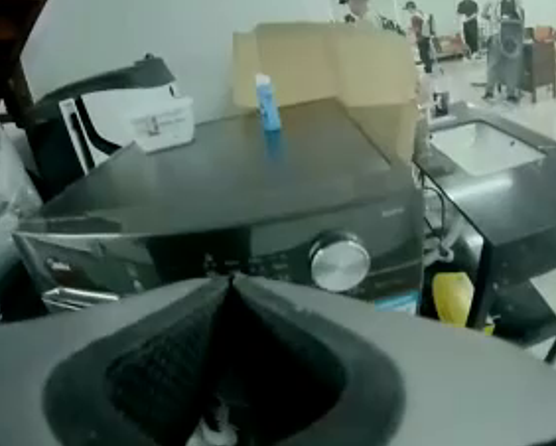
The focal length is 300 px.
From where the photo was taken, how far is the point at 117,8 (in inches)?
42.46

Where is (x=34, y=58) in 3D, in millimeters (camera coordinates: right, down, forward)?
(-1430, -886, 1189)

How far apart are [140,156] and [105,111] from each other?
0.511 meters

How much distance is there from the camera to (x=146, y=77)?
3.151 feet

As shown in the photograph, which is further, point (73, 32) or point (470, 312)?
point (73, 32)

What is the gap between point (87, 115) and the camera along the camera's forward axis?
35.51 inches

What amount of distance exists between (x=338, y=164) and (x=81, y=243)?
35.1cm

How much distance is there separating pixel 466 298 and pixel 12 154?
1446mm

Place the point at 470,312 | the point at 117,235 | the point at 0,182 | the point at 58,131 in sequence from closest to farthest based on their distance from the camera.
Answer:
the point at 117,235, the point at 0,182, the point at 470,312, the point at 58,131

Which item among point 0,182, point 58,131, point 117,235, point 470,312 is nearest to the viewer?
point 117,235

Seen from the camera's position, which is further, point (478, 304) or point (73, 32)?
point (73, 32)

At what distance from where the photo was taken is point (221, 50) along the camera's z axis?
127.9 centimetres

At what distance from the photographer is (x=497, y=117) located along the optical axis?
1117 mm

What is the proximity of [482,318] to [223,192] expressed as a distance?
0.717 meters

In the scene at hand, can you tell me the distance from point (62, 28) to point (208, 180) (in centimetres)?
157.5

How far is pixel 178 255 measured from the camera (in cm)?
33.4

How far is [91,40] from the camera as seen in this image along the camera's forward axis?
116.5 centimetres

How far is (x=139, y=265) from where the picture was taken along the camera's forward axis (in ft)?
1.136

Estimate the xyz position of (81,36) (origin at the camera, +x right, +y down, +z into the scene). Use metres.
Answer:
(-1.048, -0.948, 1.144)

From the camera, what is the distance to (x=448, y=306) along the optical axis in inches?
38.23

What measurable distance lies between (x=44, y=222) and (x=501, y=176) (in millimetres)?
1076

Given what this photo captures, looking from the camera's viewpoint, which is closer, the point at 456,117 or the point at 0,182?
the point at 0,182

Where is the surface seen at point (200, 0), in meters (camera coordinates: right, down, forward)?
(-0.355, -1.049, 1.114)
